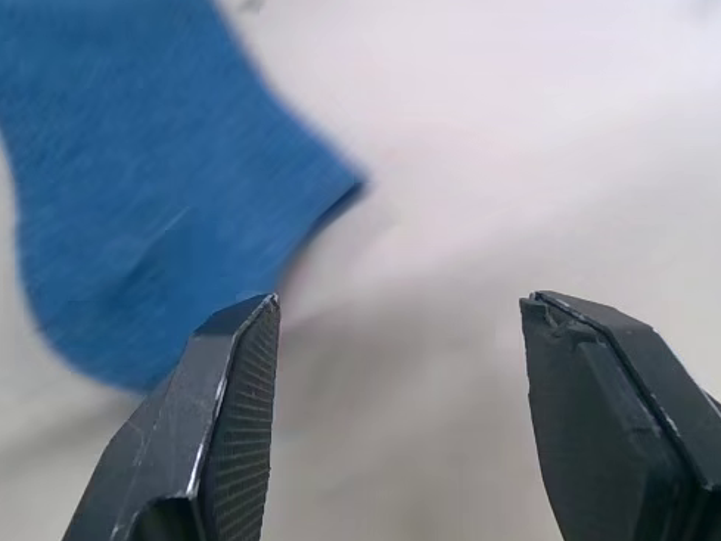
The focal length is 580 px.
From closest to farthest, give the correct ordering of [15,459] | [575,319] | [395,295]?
[575,319] < [15,459] < [395,295]

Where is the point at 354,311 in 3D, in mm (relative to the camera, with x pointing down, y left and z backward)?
(11, 2, -152)

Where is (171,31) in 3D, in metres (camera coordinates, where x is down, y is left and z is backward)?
(-0.078, 0.062, -0.184)

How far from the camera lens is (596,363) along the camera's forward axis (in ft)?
0.24

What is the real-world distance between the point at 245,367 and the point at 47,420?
0.244 feet

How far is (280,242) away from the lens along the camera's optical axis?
153 mm

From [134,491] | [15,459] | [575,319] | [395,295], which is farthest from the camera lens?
[395,295]

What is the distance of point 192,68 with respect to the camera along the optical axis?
179 millimetres

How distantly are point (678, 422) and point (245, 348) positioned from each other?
52mm

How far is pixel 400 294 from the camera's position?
6.24 inches

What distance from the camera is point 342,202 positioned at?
0.17 metres

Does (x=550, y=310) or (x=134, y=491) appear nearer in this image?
(x=134, y=491)

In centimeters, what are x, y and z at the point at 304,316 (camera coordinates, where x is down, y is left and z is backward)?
(1.2, 1.4, -14.8)

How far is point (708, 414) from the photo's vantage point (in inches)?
2.55

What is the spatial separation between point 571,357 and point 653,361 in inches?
0.41

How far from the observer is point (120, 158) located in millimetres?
156

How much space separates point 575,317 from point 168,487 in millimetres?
58

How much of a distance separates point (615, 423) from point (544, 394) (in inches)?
0.94

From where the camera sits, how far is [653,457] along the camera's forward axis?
0.202ft

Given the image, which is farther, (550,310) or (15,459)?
(15,459)

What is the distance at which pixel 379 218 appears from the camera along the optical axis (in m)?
0.17

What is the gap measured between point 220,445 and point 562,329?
0.05 m

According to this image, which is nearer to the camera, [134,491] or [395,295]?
[134,491]
